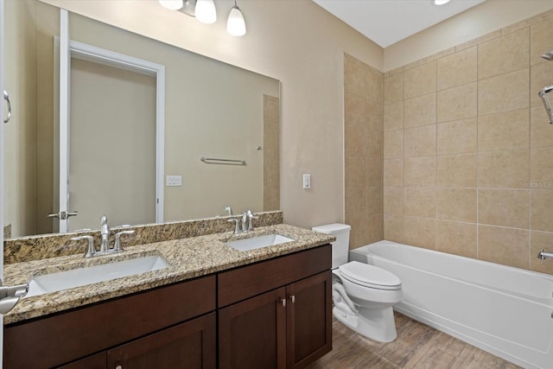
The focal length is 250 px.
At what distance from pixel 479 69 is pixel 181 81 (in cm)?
252

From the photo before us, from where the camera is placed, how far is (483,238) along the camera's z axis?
2201 mm

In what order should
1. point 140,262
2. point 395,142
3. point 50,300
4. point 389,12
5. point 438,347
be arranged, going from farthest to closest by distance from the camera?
1. point 395,142
2. point 389,12
3. point 438,347
4. point 140,262
5. point 50,300

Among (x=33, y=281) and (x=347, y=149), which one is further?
(x=347, y=149)

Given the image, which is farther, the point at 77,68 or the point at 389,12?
the point at 389,12

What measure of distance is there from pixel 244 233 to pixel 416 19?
2561 mm

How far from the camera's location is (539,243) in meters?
1.92

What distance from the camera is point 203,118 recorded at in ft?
5.24

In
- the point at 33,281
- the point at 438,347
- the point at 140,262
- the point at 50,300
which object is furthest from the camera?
the point at 438,347

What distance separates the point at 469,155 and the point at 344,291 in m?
1.68

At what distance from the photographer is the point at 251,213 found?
1.68 m

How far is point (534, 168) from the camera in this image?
1940mm

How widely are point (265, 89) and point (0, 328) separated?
70.3 inches

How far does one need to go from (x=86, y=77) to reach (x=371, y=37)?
2682mm

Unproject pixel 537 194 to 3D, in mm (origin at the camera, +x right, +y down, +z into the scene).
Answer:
(2024, 81, 1930)

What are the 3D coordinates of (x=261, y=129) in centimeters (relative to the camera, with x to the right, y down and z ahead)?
(-11, -42, 188)

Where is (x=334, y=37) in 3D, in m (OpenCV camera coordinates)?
(0.56, -1.40, 2.37)

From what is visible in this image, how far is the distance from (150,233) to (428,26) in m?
3.09

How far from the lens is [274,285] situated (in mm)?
1230

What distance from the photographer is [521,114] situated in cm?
200

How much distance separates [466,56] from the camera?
90.1 inches

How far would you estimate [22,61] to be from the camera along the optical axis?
3.41 ft

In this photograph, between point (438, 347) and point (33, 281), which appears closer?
point (33, 281)
